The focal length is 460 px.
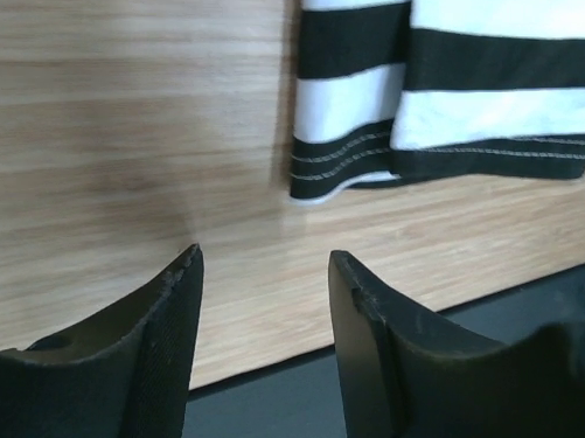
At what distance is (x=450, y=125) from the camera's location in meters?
0.162

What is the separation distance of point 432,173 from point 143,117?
0.100 metres

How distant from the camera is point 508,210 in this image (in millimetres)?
228

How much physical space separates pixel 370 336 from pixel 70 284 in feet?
0.315

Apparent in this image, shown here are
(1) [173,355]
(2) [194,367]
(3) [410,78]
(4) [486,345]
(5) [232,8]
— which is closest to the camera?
(4) [486,345]

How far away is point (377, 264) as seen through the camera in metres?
0.201

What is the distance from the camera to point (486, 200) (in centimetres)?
21.6

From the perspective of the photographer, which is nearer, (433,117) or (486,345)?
(486,345)

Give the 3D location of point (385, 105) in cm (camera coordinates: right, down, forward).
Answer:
(3.1, -3.8, 15.4)

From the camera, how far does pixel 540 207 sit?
0.788 ft

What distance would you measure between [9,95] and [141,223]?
0.165 ft

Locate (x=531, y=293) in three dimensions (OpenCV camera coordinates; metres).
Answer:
(0.141, 0.044, 0.275)

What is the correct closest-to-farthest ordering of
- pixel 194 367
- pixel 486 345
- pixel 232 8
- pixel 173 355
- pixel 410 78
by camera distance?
pixel 486 345 → pixel 173 355 → pixel 232 8 → pixel 410 78 → pixel 194 367

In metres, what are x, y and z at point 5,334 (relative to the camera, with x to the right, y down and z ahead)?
(-0.087, 0.035, 0.136)

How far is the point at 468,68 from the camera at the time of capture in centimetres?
15.7

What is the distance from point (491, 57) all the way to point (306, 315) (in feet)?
0.398

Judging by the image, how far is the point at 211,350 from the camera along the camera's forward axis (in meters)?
0.179

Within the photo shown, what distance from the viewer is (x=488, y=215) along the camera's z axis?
0.729ft

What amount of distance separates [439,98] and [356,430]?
0.107m

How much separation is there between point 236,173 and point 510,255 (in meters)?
0.172

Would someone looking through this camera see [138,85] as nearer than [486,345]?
No

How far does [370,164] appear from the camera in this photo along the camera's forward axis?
0.523 ft

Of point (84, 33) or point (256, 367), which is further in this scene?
point (256, 367)
